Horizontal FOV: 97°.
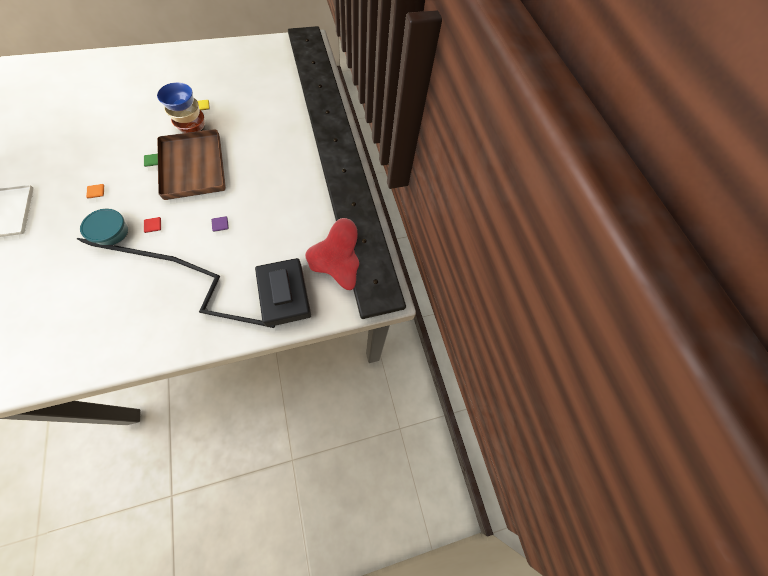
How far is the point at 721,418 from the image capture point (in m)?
0.244

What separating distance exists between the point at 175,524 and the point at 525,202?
5.811ft

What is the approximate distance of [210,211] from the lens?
43.68 inches

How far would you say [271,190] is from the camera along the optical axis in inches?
45.67

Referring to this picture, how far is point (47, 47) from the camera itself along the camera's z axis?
1.936 m

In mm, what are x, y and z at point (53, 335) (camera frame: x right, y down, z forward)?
(-891, 128, 919)

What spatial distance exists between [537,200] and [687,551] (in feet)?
1.145

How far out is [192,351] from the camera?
92.8 cm

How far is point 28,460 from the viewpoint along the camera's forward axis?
1440 mm

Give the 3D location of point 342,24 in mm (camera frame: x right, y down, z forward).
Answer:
(-117, -740, 957)

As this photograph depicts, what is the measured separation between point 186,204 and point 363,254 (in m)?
0.608

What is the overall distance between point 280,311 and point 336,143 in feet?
2.188

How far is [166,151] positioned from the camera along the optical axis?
118.9cm

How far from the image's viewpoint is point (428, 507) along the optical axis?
1.477 m

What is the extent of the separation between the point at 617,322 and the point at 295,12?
2599 mm

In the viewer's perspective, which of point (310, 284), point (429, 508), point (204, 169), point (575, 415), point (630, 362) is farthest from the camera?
point (429, 508)

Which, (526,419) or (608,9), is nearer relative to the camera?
(608,9)

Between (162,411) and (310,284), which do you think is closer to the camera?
(310,284)

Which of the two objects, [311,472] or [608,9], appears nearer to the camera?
[608,9]

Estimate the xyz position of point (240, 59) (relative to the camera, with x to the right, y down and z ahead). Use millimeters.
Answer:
(-594, -946, 1412)

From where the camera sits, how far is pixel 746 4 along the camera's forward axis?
0.773ft

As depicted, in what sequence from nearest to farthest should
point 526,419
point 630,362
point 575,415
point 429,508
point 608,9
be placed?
point 630,362 → point 608,9 → point 575,415 → point 526,419 → point 429,508

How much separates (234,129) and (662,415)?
1.427 metres
